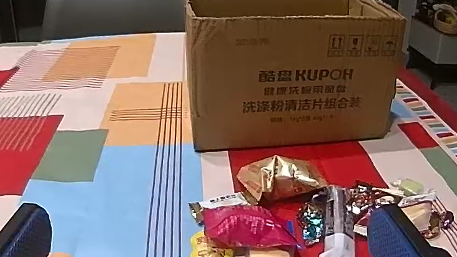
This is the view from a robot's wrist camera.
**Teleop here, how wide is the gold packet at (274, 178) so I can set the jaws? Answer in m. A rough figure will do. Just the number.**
0.04

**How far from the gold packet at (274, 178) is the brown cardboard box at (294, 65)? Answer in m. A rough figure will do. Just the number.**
0.12

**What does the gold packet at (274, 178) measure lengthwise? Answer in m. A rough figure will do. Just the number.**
0.06

